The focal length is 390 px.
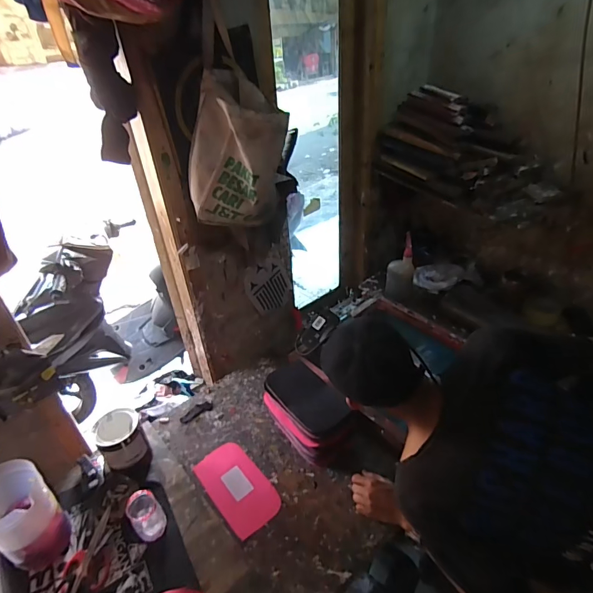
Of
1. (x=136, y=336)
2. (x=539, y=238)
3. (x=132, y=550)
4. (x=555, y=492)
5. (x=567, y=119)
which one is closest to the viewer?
(x=555, y=492)

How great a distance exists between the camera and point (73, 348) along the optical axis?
4.959ft

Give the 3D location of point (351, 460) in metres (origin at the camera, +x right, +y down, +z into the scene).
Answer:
(0.137, 0.412, 1.003)

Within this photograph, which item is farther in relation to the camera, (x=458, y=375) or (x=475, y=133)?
(x=475, y=133)

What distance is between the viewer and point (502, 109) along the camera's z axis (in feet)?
4.471

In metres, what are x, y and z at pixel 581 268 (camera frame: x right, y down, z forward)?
(0.986, -0.099, 1.375)

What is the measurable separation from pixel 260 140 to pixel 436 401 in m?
0.653

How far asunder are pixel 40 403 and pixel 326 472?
71.8 cm

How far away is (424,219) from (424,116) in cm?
50.7

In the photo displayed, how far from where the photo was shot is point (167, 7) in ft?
2.632

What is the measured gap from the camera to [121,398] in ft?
6.987

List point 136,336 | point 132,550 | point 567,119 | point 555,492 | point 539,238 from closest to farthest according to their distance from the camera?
point 555,492, point 132,550, point 567,119, point 539,238, point 136,336

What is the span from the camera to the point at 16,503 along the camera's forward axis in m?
0.816

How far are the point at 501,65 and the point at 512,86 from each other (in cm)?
7.8

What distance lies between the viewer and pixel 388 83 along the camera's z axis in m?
1.337

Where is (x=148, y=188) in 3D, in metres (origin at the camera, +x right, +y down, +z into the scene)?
(-0.395, -0.288, 1.037)

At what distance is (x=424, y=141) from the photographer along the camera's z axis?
1.338m

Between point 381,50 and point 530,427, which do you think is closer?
point 530,427

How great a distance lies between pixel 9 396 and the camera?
0.872 m

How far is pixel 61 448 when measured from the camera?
1.043 m

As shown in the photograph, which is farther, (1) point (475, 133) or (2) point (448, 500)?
(1) point (475, 133)

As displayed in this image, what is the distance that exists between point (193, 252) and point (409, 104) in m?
0.887

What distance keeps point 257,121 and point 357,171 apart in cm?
78.4
